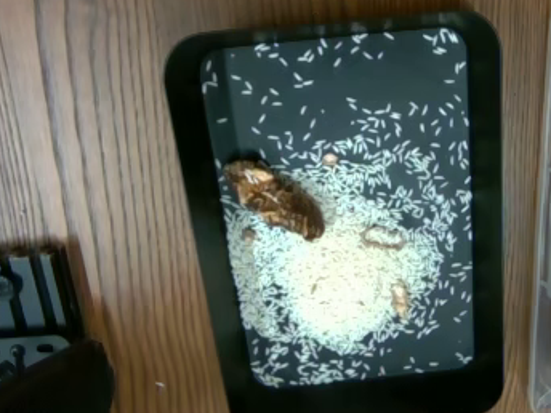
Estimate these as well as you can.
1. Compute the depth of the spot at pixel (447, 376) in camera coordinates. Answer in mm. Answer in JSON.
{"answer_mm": 383}
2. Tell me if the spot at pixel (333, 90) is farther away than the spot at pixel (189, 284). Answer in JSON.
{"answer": false}
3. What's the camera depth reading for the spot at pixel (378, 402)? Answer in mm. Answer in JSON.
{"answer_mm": 390}
